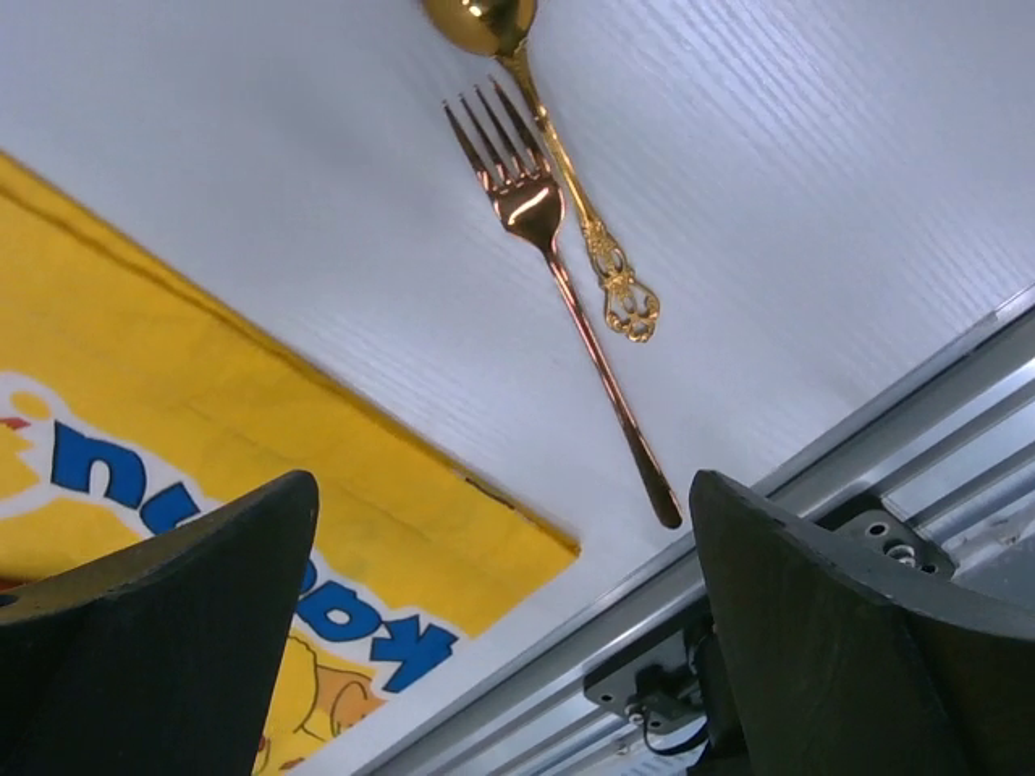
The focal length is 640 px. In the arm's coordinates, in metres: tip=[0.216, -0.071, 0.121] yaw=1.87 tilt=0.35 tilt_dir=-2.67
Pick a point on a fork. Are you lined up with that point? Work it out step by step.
Fork: at (523, 189)
Spot straight below the gripper: (522, 303)
Offset right in the image: about 0.000 m
Offset up in the image: about 0.043 m
Image right, in the arm's axes = (cos(yaw), sin(yaw)) = (cos(1.87), sin(1.87)) = (-0.295, 0.956)
Image up, in the arm's axes = (-sin(yaw), cos(yaw)) = (-0.956, -0.295)
Move = offset right * image right + offset up * image up = 0.000 * (-0.295, 0.956) + 0.043 * (-0.956, -0.295) = (-0.041, -0.013) m
New position = tip + move = (0.216, -0.071) + (-0.041, -0.013) = (0.175, -0.084) m
Length of the move = sqrt((-0.041)^2 + (-0.013)^2) = 0.043 m
Lined up (within 0.02 m)? 0.043 >= 0.02, so no
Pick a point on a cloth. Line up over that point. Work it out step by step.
Cloth: at (149, 404)
Spot straight below the gripper: (522, 303)
Offset right in the image: about -0.159 m
Offset up in the image: about -0.050 m
Image right, in the arm's axes = (cos(yaw), sin(yaw)) = (cos(1.87), sin(1.87)) = (-0.295, 0.956)
Image up, in the arm's axes = (-sin(yaw), cos(yaw)) = (-0.956, -0.295)
Move = offset right * image right + offset up * image up = -0.159 * (-0.295, 0.956) + (-0.050) * (-0.956, -0.295) = (0.095, -0.137) m
New position = tip + move = (0.216, -0.071) + (0.095, -0.137) = (0.311, -0.208) m
Length of the move = sqrt(0.095^2 + (-0.137)^2) = 0.167 m
Lined up already (within 0.02 m)? 0.167 >= 0.02, so no
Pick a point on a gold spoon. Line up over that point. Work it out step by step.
Gold spoon: at (487, 28)
Spot straight below the gripper: (522, 303)
Offset right in the image: about -0.012 m
Offset up in the image: about 0.091 m
Image right, in the arm's axes = (cos(yaw), sin(yaw)) = (cos(1.87), sin(1.87)) = (-0.295, 0.956)
Image up, in the arm's axes = (-sin(yaw), cos(yaw)) = (-0.956, -0.295)
Move = offset right * image right + offset up * image up = -0.012 * (-0.295, 0.956) + 0.091 * (-0.956, -0.295) = (-0.083, -0.038) m
New position = tip + move = (0.216, -0.071) + (-0.083, -0.038) = (0.133, -0.109) m
Length of the move = sqrt((-0.083)^2 + (-0.038)^2) = 0.091 m
Lined up already (within 0.02 m)? 0.091 >= 0.02, so no
